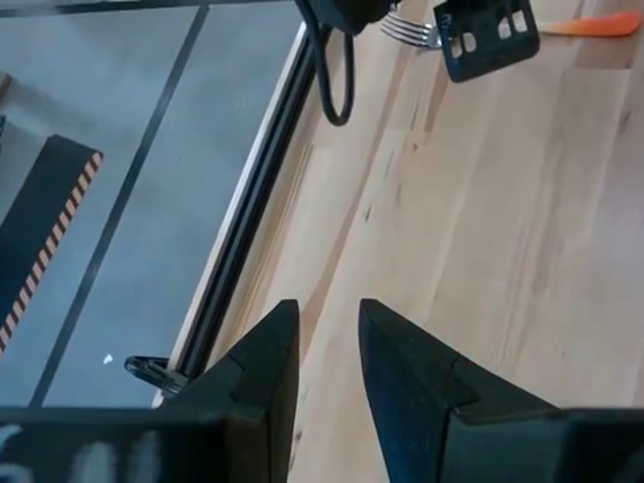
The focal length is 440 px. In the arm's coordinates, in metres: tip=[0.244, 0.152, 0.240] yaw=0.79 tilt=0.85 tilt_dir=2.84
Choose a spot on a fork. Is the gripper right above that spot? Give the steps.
Fork: at (620, 24)
Spot straight below the gripper: (469, 386)
Gap right in the image ≈ 0.152 m
Gap up in the image ≈ 0.266 m
Image right, in the arm's axes = (cos(yaw), sin(yaw)) = (cos(0.79), sin(0.79)) = (0.704, 0.710)
Image up, in the arm's axes = (-sin(yaw), cos(yaw)) = (-0.710, 0.704)
Move = gap right * image right + gap up * image up = 0.152 * (0.704, 0.710) + 0.266 * (-0.710, 0.704) = (-0.082, 0.295) m
Target = tip + move = (0.244, 0.152) + (-0.082, 0.295) = (0.162, 0.447) m
Length of the move = sqrt((-0.082)^2 + 0.295^2) = 0.306 m
Lined up (within 0.02 m)? 0.306 >= 0.02, so no
